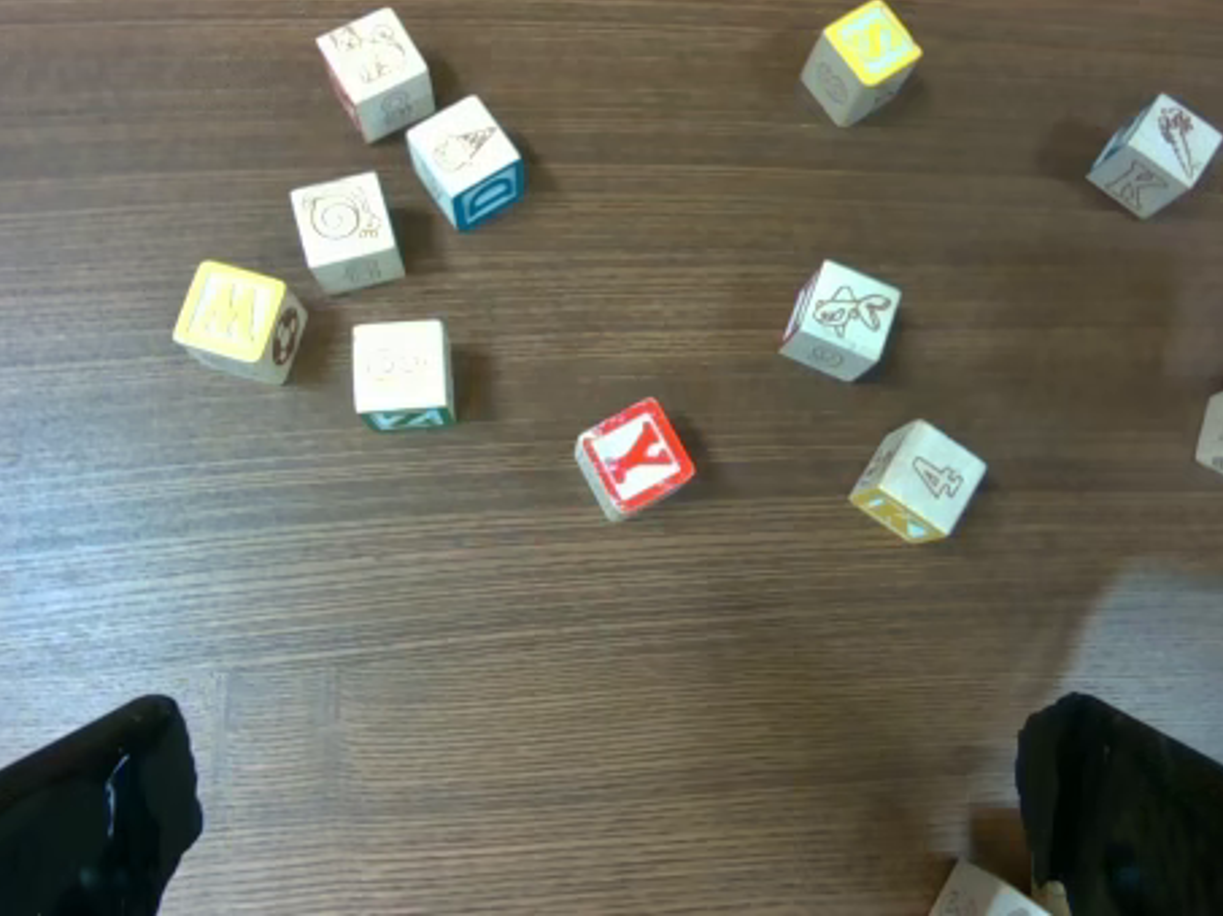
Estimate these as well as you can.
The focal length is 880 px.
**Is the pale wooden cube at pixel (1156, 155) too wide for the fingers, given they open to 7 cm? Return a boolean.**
false

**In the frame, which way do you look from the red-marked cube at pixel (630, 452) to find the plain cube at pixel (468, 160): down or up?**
up

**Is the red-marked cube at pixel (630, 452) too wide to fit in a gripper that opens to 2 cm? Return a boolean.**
true

